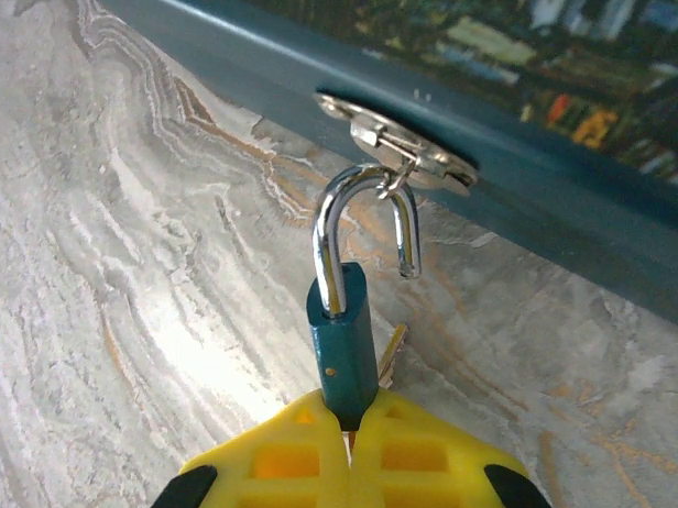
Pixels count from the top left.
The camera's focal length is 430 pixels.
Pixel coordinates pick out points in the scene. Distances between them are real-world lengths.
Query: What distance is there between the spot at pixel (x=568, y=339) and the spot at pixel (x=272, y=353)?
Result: about 0.078 m
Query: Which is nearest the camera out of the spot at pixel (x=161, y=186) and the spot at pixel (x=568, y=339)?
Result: the spot at pixel (x=568, y=339)
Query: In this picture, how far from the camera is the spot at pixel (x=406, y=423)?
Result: about 0.076 m
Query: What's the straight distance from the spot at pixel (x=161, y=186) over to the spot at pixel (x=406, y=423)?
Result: about 0.105 m
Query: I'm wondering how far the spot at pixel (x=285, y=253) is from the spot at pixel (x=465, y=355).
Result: about 0.056 m
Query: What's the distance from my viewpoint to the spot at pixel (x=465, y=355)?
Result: about 0.110 m
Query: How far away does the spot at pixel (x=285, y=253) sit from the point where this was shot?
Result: about 0.124 m
